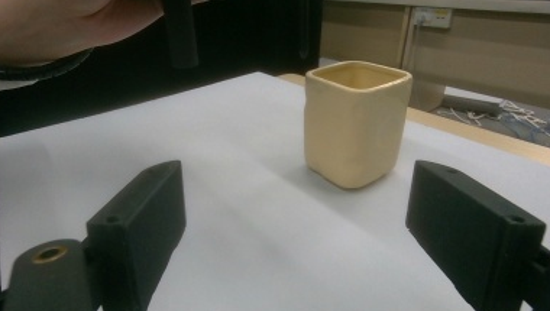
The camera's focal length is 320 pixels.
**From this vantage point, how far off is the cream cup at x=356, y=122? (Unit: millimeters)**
285

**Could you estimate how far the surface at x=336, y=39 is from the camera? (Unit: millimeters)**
1827

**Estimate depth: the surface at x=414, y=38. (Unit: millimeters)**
1537

